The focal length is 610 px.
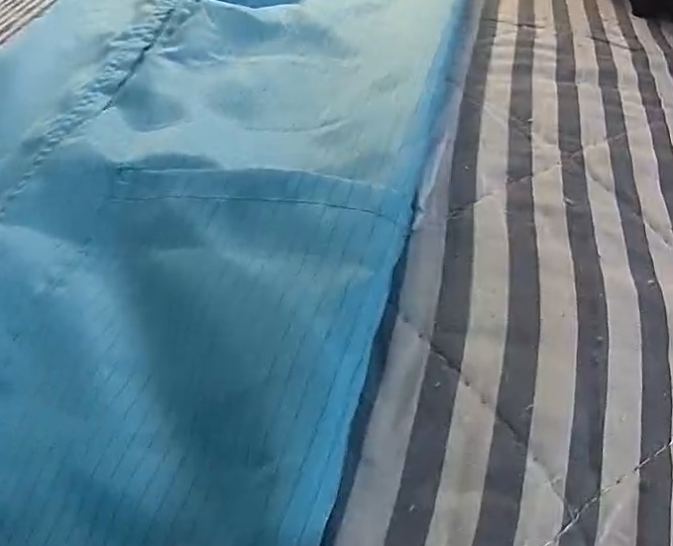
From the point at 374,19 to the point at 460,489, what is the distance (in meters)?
0.237

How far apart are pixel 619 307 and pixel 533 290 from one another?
0.028m

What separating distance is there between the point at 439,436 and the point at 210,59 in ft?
0.733

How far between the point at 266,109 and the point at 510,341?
0.467ft

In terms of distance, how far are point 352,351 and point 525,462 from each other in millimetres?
53

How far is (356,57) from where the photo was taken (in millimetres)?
267

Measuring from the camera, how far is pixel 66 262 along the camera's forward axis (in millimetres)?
201

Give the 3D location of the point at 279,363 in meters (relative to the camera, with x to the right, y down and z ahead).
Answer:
(-0.015, 0.024, 0.159)

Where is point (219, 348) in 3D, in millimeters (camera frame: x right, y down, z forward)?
(-32, 21, 167)

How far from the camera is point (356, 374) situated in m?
0.156

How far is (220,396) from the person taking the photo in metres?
0.157

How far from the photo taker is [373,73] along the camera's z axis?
0.256 meters

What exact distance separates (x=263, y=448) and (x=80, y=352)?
0.225 ft

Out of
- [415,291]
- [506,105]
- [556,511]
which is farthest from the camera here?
[506,105]

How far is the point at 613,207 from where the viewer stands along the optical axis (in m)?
0.206

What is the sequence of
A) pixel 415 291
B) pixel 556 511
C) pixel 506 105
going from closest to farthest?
pixel 556 511 < pixel 415 291 < pixel 506 105

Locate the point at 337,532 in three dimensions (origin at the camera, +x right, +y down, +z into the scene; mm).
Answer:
(1, 61, 136)

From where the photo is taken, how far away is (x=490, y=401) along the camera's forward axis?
15.5cm

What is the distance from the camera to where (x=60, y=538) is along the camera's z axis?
135 millimetres

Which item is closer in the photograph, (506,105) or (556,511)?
(556,511)

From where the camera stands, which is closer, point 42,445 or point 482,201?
point 42,445

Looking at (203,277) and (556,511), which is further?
(203,277)

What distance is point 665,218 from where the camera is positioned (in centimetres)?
20.3
